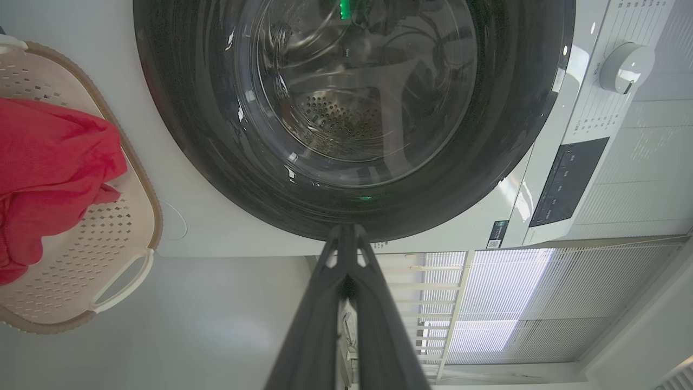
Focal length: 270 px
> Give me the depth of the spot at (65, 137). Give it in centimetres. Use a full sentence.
Along the camera's viewing axis, the spot at (65, 137) is 27.0 centimetres out.
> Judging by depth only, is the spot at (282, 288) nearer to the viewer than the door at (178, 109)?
no
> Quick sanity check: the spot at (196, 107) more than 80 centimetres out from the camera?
no
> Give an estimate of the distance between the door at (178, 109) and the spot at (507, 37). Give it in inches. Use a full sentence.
The direct distance between the door at (178, 109) and the spot at (507, 37) works out to 14.9 inches.
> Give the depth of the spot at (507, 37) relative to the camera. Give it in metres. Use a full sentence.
The z-distance from the camera to the spot at (507, 37) is 0.254 metres.
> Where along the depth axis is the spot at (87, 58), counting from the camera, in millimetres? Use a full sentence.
The range from the camera to the spot at (87, 58) is 314 millimetres.
